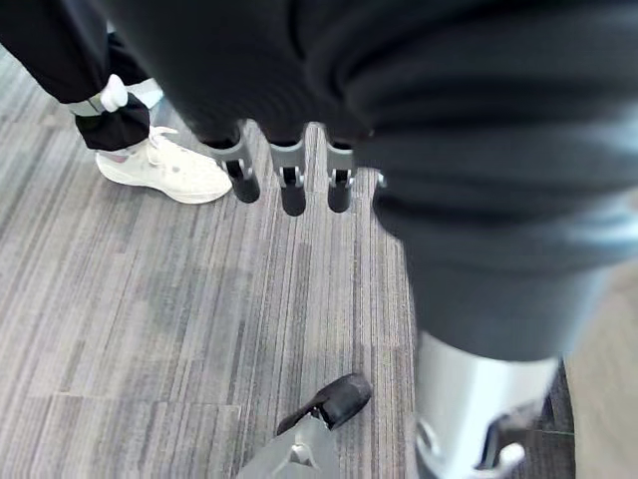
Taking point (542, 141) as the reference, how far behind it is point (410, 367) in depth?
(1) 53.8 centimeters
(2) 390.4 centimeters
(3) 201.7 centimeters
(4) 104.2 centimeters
1
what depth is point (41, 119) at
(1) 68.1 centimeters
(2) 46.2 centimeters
1
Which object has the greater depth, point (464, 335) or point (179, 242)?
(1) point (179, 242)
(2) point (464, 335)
1
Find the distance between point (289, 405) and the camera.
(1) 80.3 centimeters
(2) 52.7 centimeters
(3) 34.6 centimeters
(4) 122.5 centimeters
2
